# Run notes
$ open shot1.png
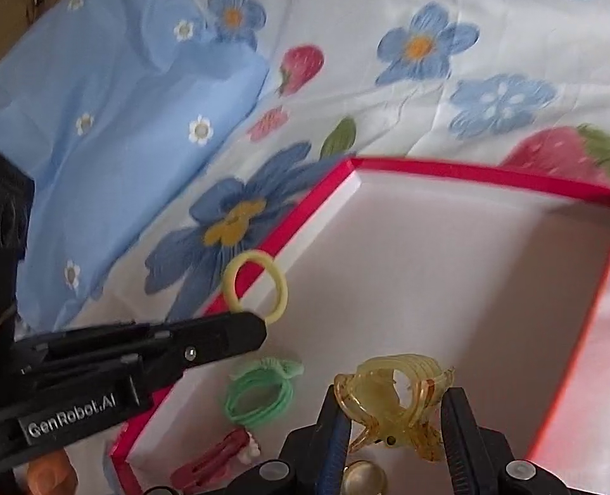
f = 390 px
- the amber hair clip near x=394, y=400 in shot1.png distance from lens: 11.0 centimetres.
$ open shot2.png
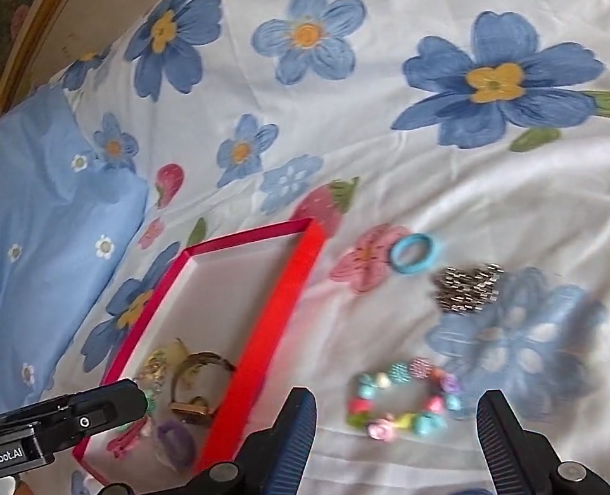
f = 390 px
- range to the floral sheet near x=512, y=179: 29.4 centimetres.
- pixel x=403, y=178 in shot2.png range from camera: 39.1 centimetres.
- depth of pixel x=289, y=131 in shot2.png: 62.2 centimetres.
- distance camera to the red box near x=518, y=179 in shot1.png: 20.6 centimetres.
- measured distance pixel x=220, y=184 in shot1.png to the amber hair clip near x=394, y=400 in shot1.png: 47.8 centimetres.
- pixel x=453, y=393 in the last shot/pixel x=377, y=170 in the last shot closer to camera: Pixel x=453, y=393 in the last shot.
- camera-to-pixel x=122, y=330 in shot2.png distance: 54.6 centimetres.
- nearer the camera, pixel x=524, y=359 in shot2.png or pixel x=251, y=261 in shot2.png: Pixel x=524, y=359 in shot2.png.
